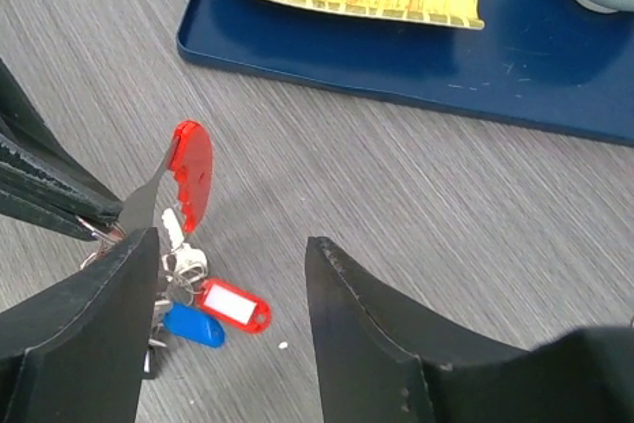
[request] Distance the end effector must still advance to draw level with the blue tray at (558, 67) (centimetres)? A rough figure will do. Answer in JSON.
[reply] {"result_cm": 24}
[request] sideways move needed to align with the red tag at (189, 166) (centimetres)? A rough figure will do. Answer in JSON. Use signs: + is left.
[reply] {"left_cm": 2}
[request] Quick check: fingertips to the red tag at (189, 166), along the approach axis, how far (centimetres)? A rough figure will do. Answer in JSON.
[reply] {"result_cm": 6}
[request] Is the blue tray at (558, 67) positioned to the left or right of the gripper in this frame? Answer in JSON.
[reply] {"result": "right"}
